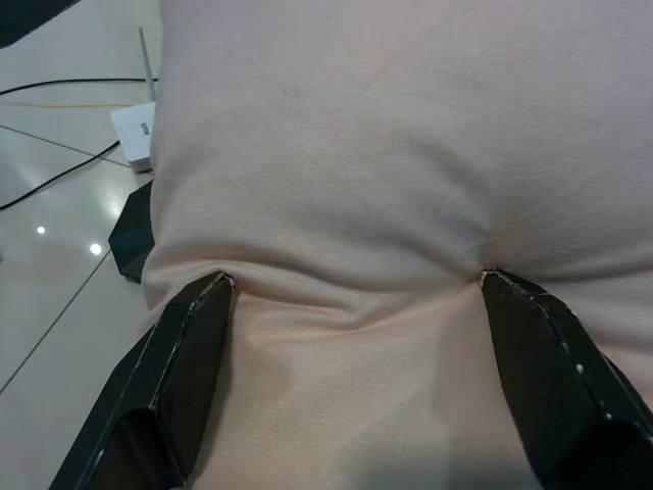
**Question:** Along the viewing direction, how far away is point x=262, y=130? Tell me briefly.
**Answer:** 4.0 inches, roughly.

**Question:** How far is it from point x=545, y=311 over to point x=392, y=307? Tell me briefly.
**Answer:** It comes to 1.5 inches.

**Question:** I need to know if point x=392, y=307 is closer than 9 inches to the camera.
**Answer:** yes

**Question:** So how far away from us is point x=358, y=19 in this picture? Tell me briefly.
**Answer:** Maybe 3.9 inches.

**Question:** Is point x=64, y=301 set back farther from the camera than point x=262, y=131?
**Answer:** yes

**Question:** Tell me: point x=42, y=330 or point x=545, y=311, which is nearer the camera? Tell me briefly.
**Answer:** Should be point x=545, y=311.

